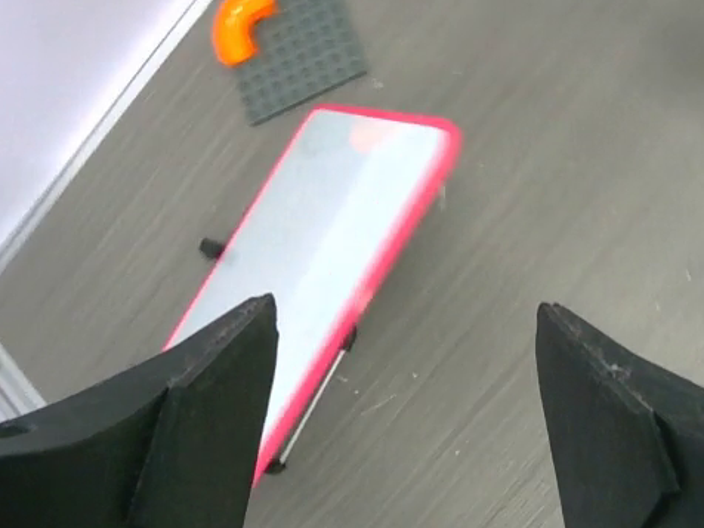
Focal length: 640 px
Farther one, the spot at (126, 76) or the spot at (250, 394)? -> spot at (126, 76)
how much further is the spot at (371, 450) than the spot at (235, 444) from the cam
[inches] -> 17.5
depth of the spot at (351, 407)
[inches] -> 22.6
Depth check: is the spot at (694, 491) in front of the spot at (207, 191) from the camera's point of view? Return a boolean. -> True
